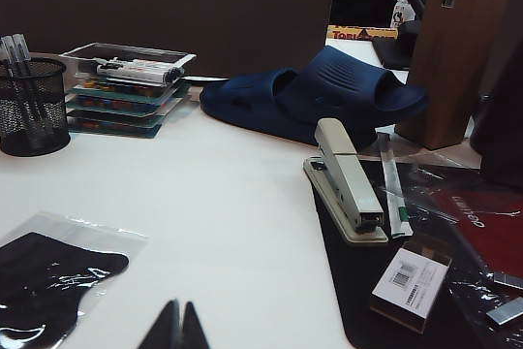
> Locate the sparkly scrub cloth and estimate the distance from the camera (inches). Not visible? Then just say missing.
missing
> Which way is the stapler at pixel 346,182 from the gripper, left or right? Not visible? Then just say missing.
To bring the tool in line with the stapler at pixel 346,182, nudge it right.
